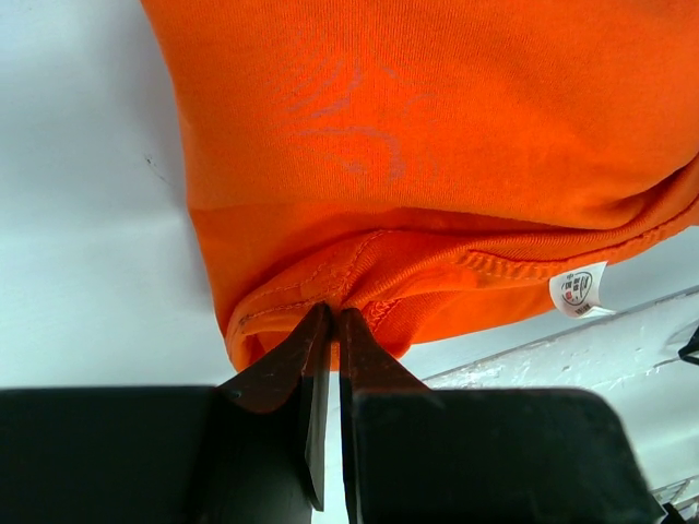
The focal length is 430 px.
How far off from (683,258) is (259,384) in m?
0.319

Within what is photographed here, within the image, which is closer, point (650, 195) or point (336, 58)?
point (336, 58)

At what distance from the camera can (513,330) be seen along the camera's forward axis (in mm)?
282

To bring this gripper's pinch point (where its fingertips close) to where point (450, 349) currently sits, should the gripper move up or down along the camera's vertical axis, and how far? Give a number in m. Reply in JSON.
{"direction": "down", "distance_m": 0.036}

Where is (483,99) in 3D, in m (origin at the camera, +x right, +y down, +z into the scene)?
(0.034, -0.044, 0.111)

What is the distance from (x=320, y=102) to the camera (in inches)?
4.16

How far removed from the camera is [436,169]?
0.119 meters

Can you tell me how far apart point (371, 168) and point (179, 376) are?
0.544 ft

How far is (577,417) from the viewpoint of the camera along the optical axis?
32 millimetres

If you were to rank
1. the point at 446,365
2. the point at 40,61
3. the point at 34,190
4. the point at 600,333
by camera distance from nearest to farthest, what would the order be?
the point at 40,61
the point at 34,190
the point at 446,365
the point at 600,333

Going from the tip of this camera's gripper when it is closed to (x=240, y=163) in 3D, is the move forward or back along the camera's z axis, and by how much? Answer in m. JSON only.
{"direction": "back", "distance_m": 0.032}

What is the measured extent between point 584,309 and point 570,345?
0.155m

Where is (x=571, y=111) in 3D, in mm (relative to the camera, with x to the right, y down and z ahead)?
(60, -43, 116)

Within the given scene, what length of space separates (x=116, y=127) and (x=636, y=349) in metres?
0.389

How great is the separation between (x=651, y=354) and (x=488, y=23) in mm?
369

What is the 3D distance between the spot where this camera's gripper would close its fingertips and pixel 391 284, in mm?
23

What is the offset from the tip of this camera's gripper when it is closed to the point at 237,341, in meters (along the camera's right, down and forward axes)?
(-0.039, 0.012, 0.018)

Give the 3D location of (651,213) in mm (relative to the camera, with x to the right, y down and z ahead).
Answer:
(104, -19, 147)

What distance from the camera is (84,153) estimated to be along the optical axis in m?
0.145

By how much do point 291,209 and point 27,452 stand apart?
12.0 cm

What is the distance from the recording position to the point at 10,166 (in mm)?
141

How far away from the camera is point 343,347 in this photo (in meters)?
0.105

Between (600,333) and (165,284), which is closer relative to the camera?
(165,284)

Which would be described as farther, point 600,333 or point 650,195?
point 600,333

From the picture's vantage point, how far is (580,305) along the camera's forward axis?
176 mm

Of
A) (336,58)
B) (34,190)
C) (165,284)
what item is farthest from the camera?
(165,284)

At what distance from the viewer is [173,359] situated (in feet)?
0.705
